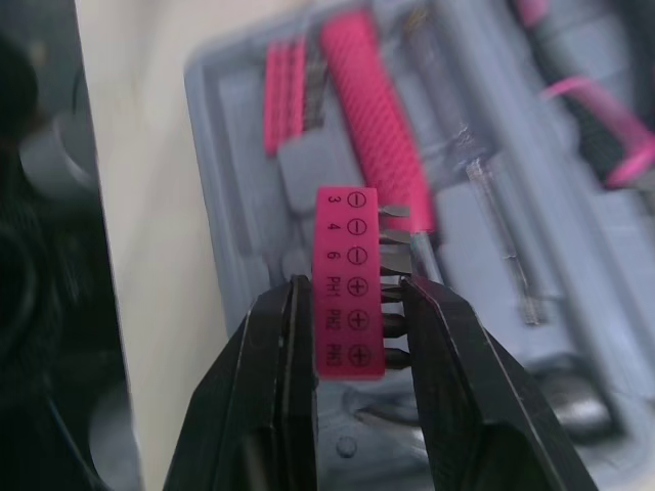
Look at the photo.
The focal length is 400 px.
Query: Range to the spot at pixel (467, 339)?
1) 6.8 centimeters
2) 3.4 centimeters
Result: 1
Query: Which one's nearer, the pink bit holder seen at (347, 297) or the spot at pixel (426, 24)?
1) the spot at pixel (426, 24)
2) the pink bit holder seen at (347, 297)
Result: 2
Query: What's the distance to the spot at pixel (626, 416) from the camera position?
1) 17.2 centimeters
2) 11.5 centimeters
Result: 2
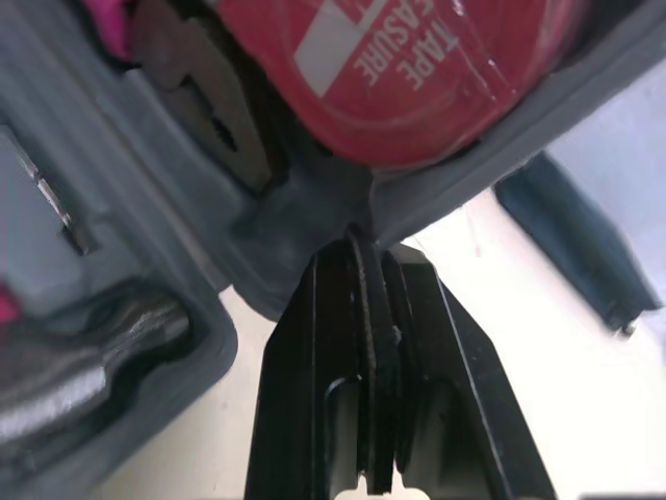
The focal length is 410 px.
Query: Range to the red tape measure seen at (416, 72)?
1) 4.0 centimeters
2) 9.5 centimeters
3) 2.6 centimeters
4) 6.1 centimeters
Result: 4
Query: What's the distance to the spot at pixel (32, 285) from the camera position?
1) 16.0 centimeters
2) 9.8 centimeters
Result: 2
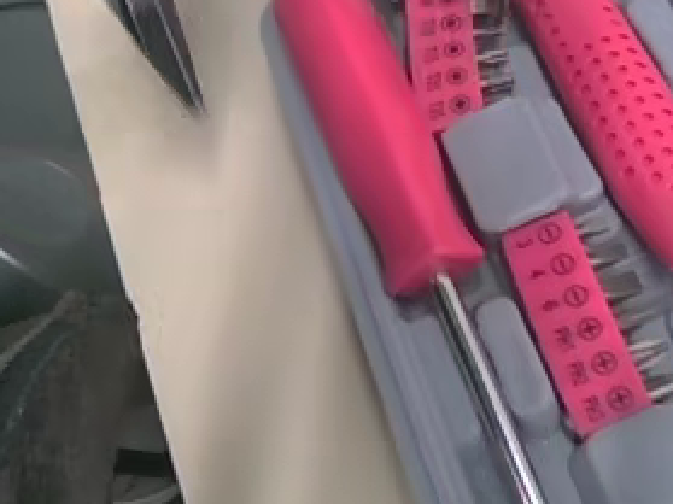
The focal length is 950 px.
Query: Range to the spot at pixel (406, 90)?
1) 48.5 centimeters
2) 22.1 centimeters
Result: 2
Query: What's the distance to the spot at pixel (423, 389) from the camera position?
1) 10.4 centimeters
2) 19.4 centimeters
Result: 2
